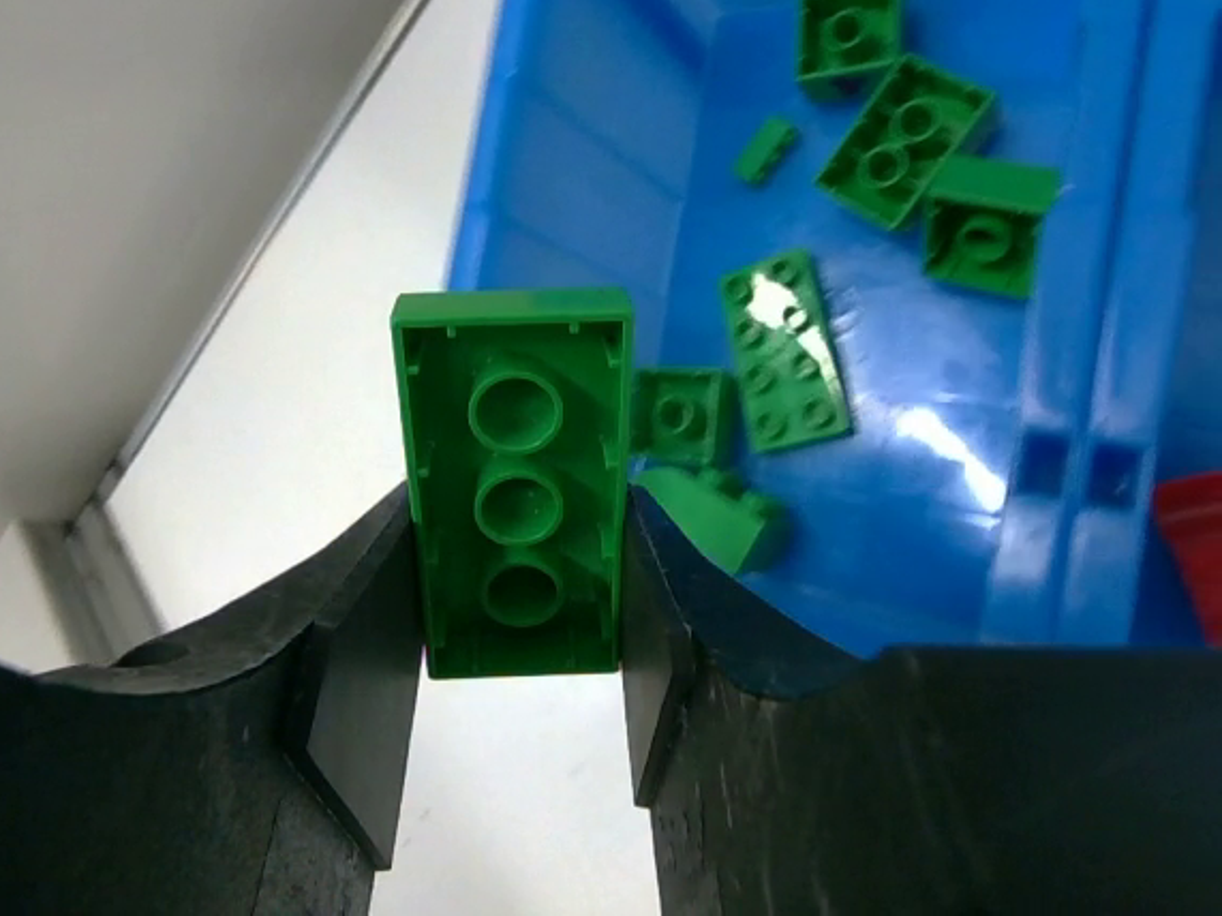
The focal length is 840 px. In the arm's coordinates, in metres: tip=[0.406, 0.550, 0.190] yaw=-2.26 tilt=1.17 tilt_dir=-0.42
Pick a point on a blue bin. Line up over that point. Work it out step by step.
Blue bin: pixel (972, 514)
Going straight down, the gripper lands at: (765, 539)
Gap right in the image: about 0.055 m
Gap up in the image: about 0.008 m
Image right, in the arm's axes = (cos(yaw), sin(yaw)) = (cos(-2.26), sin(-2.26)) = (-0.636, -0.772)
Image up, in the arm's axes = (-sin(yaw), cos(yaw)) = (0.772, -0.636)
Move = gap right * image right + gap up * image up = 0.055 * (-0.636, -0.772) + 0.008 * (0.772, -0.636) = (-0.029, -0.048) m
Target = tip + move = (0.406, 0.550) + (-0.029, -0.048) = (0.377, 0.502) m
Distance to move = sqrt((-0.029)^2 + (-0.048)^2) = 0.056 m
Lined up to begin with (within 0.02 m)? 0.056 >= 0.02, so no
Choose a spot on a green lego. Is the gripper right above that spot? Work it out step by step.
Green lego: pixel (516, 379)
Going straight down, the gripper lands at: (765, 539)
Gap right in the image: about 0.018 m, after correcting for the viewing angle (in raw pixels, the point is left of the landing spot)
Gap up in the image: about 0.015 m
Image right, in the arm's axes = (cos(yaw), sin(yaw)) = (cos(-2.26), sin(-2.26)) = (-0.636, -0.772)
Image up, in the arm's axes = (-sin(yaw), cos(yaw)) = (0.772, -0.636)
Move = gap right * image right + gap up * image up = 0.018 * (-0.636, -0.772) + 0.015 * (0.772, -0.636) = (0.000, -0.023) m
Target = tip + move = (0.406, 0.550) + (0.000, -0.023) = (0.406, 0.527) m
Distance to move = sqrt(0.000^2 + (-0.023)^2) = 0.023 m
Lined up (within 0.02 m)? 0.023 >= 0.02, so no
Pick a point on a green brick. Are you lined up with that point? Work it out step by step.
Green brick: pixel (790, 390)
Going straight down, the gripper lands at: (765, 539)
Gap right in the image: about 0.005 m
Gap up in the image: about 0.048 m
Image right, in the arm's axes = (cos(yaw), sin(yaw)) = (cos(-2.26), sin(-2.26)) = (-0.636, -0.772)
Image up, in the arm's axes = (-sin(yaw), cos(yaw)) = (0.772, -0.636)
Move = gap right * image right + gap up * image up = 0.005 * (-0.636, -0.772) + 0.048 * (0.772, -0.636) = (0.034, -0.034) m
Target = tip + move = (0.406, 0.550) + (0.034, -0.034) = (0.440, 0.516) m
Distance to move = sqrt(0.034^2 + (-0.034)^2) = 0.048 m
Lined up (within 0.02 m)? 0.048 >= 0.02, so no
